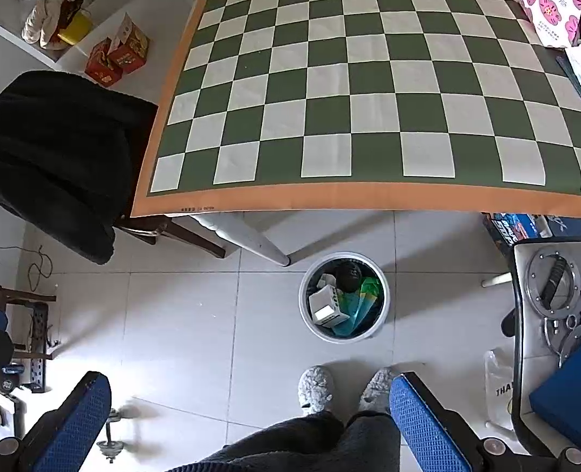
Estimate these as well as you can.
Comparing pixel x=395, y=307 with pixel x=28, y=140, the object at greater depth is pixel x=395, y=307.
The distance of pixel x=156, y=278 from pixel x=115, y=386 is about 22.8 inches.
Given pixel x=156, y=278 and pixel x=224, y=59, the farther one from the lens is pixel x=156, y=278.
